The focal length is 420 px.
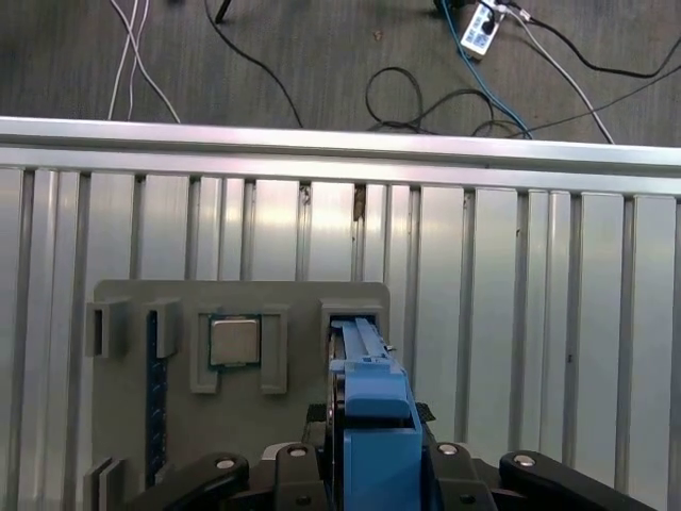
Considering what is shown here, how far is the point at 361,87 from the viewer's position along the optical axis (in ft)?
3.812

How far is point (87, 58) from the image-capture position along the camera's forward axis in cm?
115.7

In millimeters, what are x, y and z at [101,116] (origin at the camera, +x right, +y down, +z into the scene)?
(-652, -396, 1153)

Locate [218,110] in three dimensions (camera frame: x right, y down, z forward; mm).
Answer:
(-328, -412, 1155)

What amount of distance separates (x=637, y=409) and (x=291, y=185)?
30.3 cm

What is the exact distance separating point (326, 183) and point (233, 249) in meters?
0.082

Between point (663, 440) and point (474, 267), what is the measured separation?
18.8 cm

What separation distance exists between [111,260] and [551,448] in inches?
13.71

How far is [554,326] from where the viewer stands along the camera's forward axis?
308mm

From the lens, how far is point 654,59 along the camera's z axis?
1.188m

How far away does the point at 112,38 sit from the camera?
1158 millimetres

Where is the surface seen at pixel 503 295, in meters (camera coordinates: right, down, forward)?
(0.121, 0.026, 0.308)

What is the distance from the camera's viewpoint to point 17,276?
300 mm

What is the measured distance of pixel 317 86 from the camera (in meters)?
1.160

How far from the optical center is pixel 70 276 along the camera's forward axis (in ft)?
0.993

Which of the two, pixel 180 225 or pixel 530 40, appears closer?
pixel 180 225

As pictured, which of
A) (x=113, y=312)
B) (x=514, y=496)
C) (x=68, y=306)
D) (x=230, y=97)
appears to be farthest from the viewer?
(x=230, y=97)

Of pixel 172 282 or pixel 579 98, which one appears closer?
pixel 172 282

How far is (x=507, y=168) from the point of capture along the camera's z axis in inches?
12.45

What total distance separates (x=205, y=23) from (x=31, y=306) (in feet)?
3.637

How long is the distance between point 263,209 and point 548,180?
21.0 cm

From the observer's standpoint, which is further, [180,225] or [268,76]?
[268,76]

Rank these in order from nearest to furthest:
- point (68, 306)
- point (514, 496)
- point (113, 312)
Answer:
1. point (514, 496)
2. point (113, 312)
3. point (68, 306)
